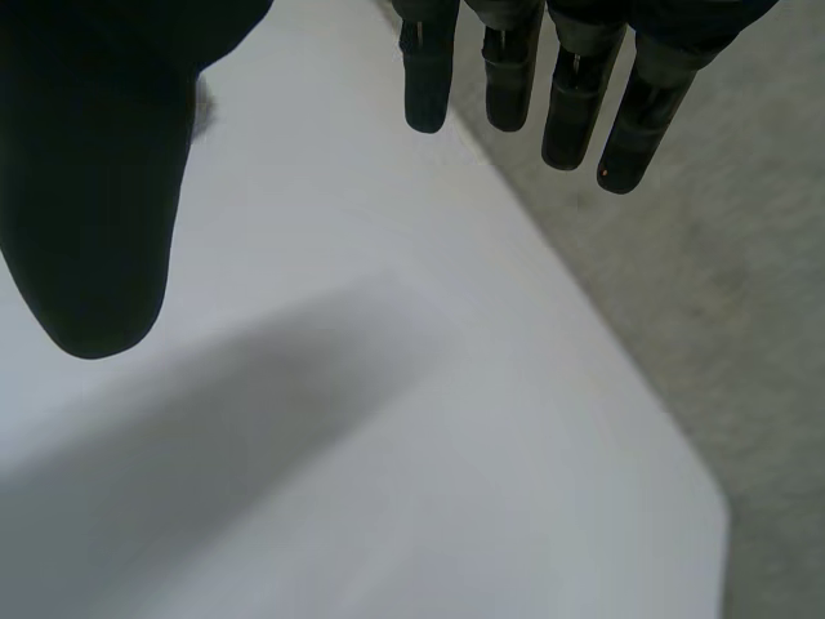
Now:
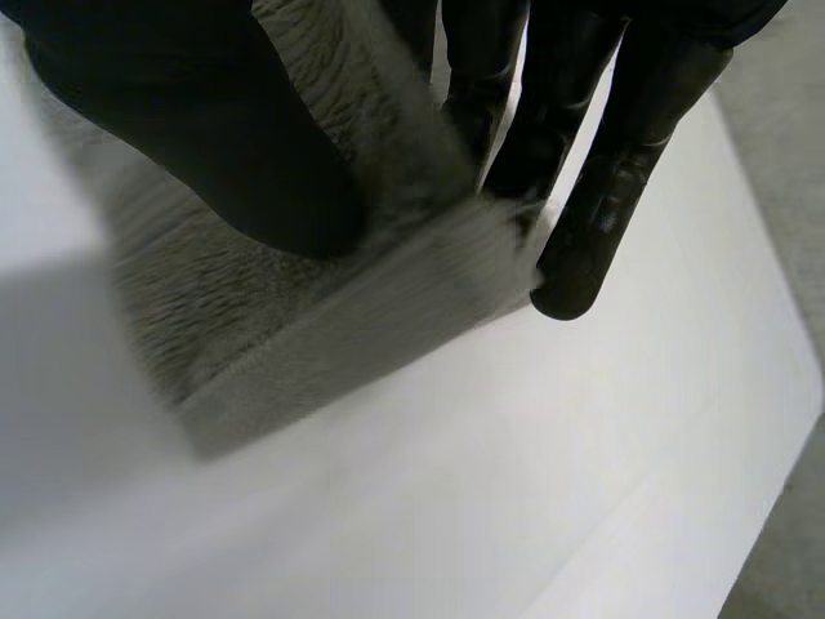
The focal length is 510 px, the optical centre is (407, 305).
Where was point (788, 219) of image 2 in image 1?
[646, 351]
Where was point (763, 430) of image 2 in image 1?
[682, 574]
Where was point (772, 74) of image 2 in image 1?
[597, 236]
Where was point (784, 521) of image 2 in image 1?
out of view
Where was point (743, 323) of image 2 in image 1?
[635, 467]
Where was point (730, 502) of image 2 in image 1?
out of view
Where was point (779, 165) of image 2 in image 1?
[625, 307]
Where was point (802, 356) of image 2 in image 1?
[695, 474]
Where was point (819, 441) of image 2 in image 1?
[735, 547]
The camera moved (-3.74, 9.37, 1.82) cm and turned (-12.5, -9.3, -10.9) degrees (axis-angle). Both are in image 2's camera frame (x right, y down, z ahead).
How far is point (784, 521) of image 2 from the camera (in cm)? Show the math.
Match in image 1: out of view, so can't triangulate
Depth ≈ 71.2 cm
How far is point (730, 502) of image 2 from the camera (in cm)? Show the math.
Match in image 1: out of view, so can't triangulate
Depth ≈ 42.7 cm
